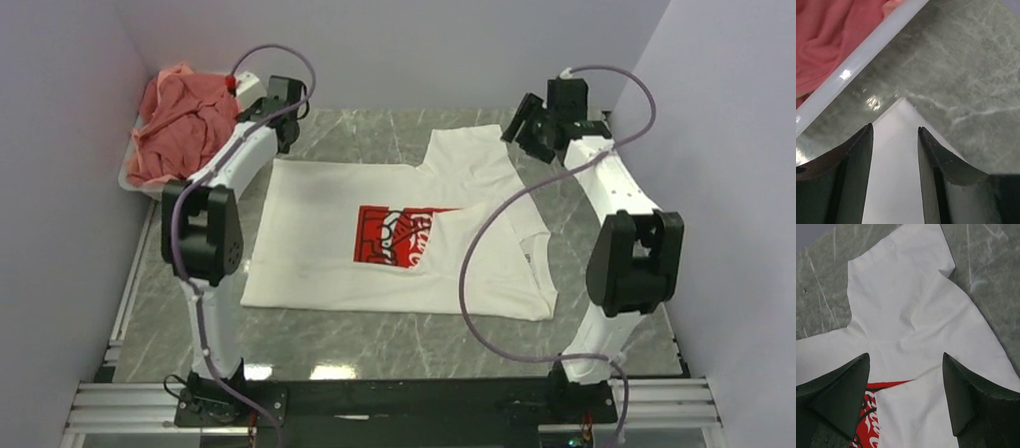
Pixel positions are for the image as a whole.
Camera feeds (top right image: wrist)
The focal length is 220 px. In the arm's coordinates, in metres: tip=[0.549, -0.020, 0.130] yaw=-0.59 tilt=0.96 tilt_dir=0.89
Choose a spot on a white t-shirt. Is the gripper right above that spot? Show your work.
White t-shirt: pixel (893, 166)
Spot straight below the gripper: (887, 127)
Offset right in the picture: about 0.007 m
Offset up in the picture: about -0.047 m
Picture right, in the arm's axes = (cos(yaw), sin(yaw)) = (cos(-0.59), sin(-0.59)) = (0.831, -0.556)
Picture up, in the arm's axes = (-sin(yaw), cos(yaw)) = (0.556, 0.831)
Move = offset right * picture right + offset up * picture up = 0.007 * (0.831, -0.556) + (-0.047) * (0.556, 0.831) = (-0.020, -0.043) m
New position = tip + move = (0.549, -0.020) + (-0.020, -0.043) = (0.529, -0.063) m
Distance to move = sqrt((-0.020)^2 + (-0.043)^2) = 0.047 m
Lined up (within 0.02 m)? 0.047 >= 0.02, so no
